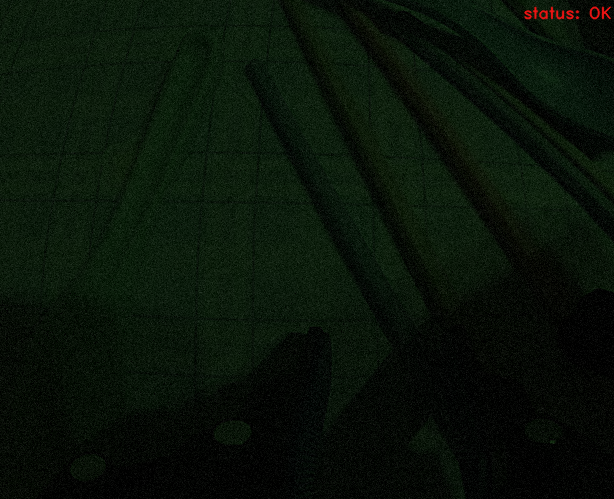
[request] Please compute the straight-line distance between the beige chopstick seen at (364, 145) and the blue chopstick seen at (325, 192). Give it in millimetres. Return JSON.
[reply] {"value_mm": 20}
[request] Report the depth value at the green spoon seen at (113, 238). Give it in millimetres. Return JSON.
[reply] {"value_mm": 133}
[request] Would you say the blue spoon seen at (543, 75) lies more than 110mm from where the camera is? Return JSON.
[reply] {"value": true}
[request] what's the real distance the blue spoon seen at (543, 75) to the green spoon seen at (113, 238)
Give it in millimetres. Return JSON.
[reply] {"value_mm": 149}
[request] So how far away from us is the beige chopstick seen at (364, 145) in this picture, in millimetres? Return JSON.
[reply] {"value_mm": 146}
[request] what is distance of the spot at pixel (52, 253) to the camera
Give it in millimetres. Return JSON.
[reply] {"value_mm": 136}
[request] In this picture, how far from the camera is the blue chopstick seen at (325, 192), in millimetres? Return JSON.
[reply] {"value_mm": 142}
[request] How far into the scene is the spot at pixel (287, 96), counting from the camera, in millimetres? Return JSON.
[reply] {"value_mm": 152}
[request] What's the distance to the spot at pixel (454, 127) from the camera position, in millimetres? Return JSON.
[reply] {"value_mm": 151}
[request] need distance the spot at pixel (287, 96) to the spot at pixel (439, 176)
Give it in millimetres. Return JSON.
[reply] {"value_mm": 56}
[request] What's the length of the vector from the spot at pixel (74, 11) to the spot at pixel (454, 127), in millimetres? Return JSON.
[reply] {"value_mm": 153}
